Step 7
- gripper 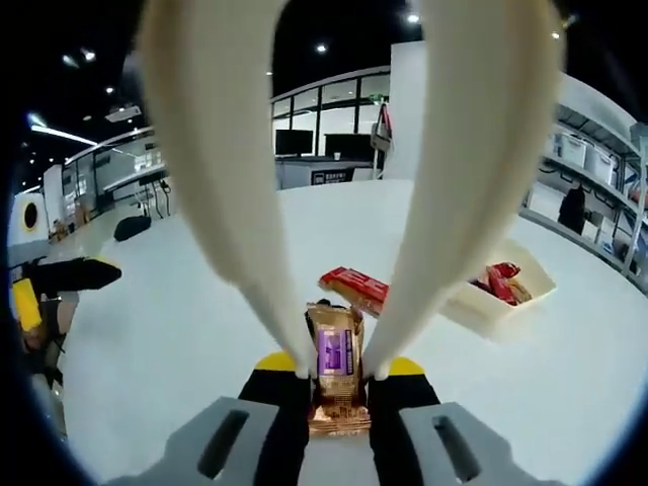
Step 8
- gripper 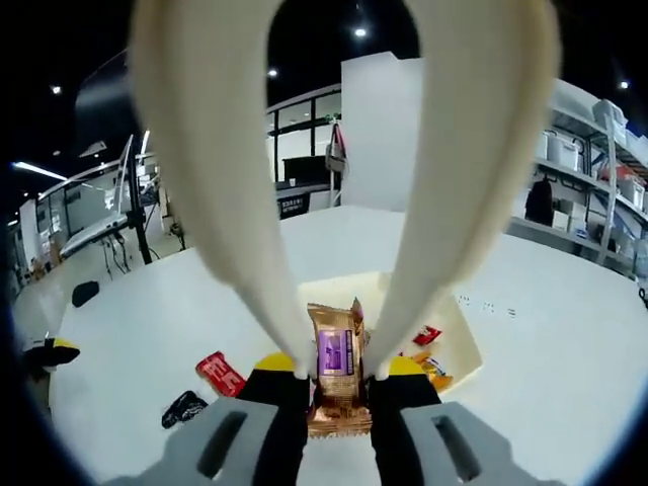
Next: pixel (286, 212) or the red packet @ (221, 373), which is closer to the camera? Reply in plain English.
The red packet @ (221, 373) is in front.
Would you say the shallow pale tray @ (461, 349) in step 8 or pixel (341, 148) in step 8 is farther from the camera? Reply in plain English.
pixel (341, 148) in step 8
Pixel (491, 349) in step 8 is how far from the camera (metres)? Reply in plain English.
Around 0.181 metres.
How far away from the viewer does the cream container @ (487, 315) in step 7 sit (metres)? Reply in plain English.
Somewhere near 0.142 metres.
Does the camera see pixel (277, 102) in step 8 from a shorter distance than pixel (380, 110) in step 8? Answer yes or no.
no
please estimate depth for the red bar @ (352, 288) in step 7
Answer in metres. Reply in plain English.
Estimated at 0.175 metres.
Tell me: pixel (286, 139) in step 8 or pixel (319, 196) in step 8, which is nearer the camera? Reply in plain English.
Pixel (319, 196) in step 8, I think.
